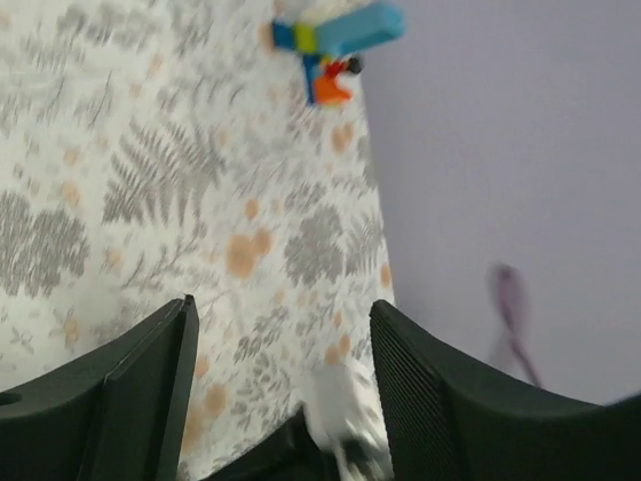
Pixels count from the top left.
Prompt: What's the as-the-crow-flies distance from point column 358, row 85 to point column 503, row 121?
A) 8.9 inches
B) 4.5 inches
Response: A)

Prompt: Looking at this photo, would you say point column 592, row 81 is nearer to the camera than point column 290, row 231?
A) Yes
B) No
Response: B)

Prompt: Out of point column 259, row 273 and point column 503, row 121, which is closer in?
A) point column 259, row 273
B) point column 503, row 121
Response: A)

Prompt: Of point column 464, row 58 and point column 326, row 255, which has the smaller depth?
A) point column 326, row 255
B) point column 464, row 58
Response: A)

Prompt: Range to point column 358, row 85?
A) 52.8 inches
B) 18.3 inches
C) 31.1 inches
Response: C)

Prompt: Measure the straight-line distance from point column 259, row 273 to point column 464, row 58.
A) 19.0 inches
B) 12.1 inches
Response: A)

